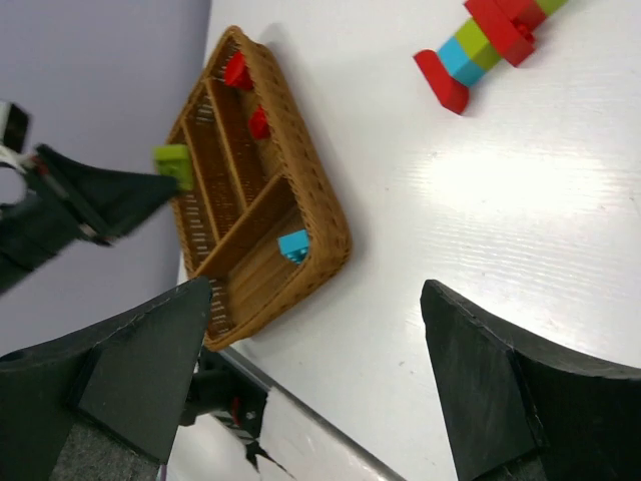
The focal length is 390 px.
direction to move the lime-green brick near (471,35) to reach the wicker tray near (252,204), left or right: left
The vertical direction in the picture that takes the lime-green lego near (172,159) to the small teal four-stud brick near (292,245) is down.
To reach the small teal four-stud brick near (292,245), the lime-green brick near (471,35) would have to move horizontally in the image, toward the left.
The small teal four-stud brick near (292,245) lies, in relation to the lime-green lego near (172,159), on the right side of it in the image.
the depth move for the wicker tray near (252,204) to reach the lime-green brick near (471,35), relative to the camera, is closer
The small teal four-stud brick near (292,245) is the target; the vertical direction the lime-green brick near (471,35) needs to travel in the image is down.
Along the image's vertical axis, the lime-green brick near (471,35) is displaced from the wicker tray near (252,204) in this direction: up.
